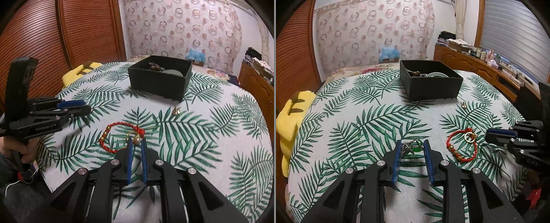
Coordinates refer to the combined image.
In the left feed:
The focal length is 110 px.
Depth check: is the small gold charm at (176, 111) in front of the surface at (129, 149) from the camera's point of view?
no
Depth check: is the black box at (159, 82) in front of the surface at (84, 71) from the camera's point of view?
yes
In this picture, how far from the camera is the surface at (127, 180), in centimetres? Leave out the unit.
6.8
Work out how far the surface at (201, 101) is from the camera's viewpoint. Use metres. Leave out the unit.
0.200
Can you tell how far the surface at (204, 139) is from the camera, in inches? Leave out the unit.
5.5
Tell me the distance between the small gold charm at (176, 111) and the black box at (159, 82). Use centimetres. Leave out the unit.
6.8
